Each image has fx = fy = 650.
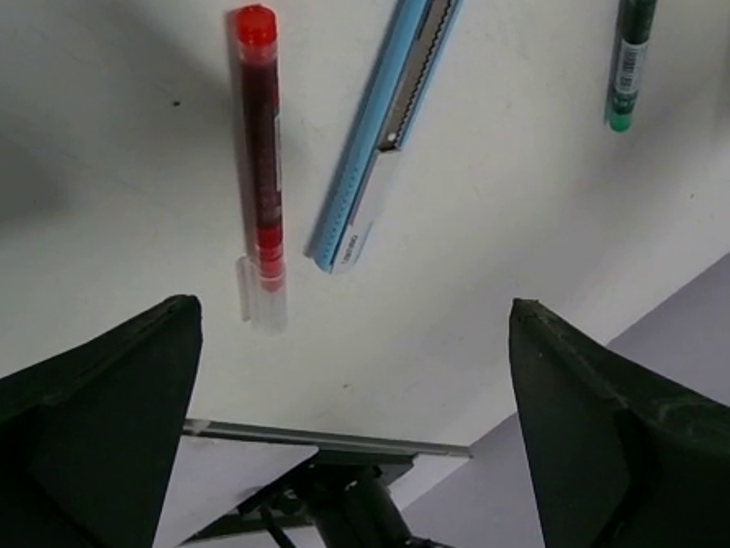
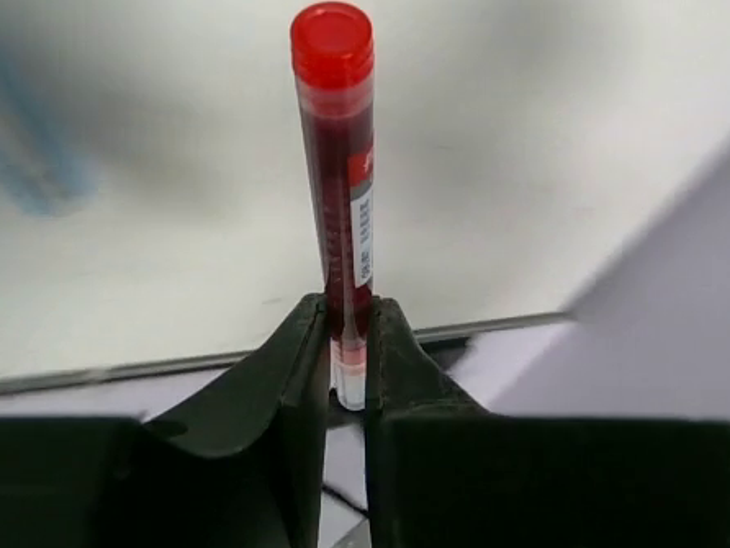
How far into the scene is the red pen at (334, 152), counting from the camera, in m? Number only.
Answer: 0.098
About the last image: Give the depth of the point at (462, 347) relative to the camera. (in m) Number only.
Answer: 0.568
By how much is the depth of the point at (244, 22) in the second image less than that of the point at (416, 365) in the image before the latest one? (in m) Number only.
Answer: 0.212
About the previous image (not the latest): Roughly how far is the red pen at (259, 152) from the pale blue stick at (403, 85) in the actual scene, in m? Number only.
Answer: 0.047
